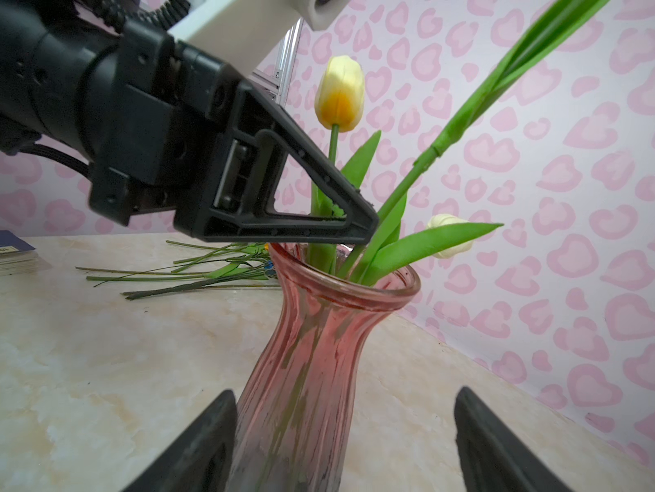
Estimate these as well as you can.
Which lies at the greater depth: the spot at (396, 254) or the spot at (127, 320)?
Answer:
The farther one is the spot at (127, 320).
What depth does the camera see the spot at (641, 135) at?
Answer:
About 16.0 inches.
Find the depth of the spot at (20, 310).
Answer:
I'd estimate 13.6 inches.
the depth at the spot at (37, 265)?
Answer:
The spot at (37, 265) sits about 16.2 inches away.
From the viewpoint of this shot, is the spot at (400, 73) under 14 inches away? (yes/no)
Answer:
No.
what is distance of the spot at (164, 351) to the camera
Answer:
13.7 inches.
